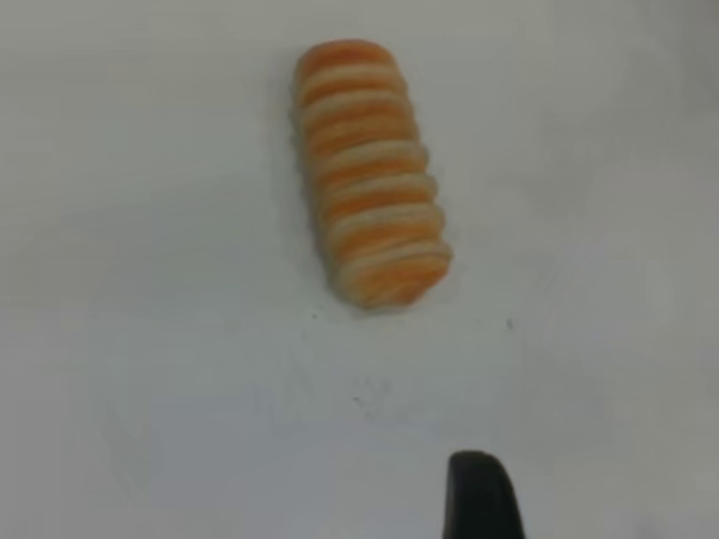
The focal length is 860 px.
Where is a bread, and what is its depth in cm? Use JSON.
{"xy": [380, 220], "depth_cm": 41.5}
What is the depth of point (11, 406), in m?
0.399
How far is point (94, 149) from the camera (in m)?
0.447
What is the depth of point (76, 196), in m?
0.437
